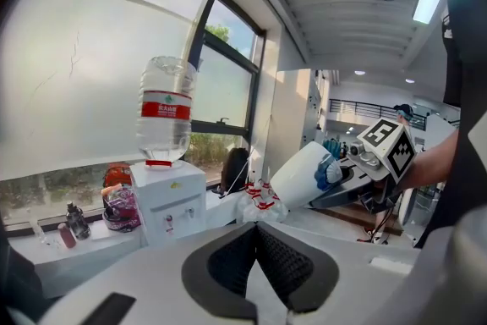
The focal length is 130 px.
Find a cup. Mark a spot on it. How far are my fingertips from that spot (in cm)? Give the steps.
Where the fingertips would meet: at (266, 214), depth: about 11.0 cm
Cup: at (312, 171), depth: about 16.5 cm
Ahead = object depth - fingertip depth = 16.5 - 11.0 = 5.5 cm
Right of the fingertips: about 6.7 cm
Down from the fingertips: about -3.2 cm
Total distance = sqrt(ahead^2 + right^2 + down^2) = sqrt(5.5^2 + 6.7^2 + (-3.2)^2) = 9.2 cm
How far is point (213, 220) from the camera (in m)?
1.079
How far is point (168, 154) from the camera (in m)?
0.476
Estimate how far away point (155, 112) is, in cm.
39.4
